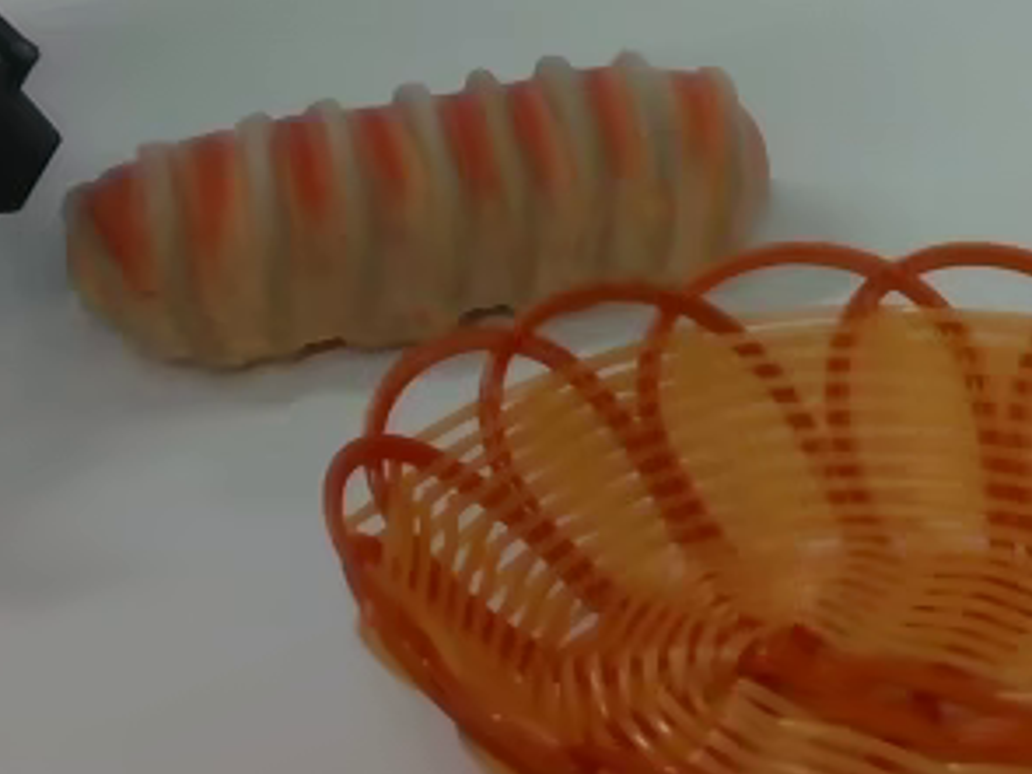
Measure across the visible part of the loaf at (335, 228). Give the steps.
Actual size ~ 14.5 cm
Edge pixels: (76, 280), (762, 143)
Size in pixels = sqrt((762 - 76)**2 + (280 - 143)**2) = 700 px
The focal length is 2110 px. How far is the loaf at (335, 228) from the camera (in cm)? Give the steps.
Depth = focal length * actual size / size in pixels = 2110 * 14.5 / 700 = 43.7 cm
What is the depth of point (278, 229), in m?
0.42
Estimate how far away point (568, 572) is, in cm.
34.3
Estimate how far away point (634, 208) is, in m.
0.43
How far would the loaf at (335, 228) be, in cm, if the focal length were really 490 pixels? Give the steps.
Depth = focal length * actual size / size in pixels = 490 * 14.5 / 700 = 10.2 cm
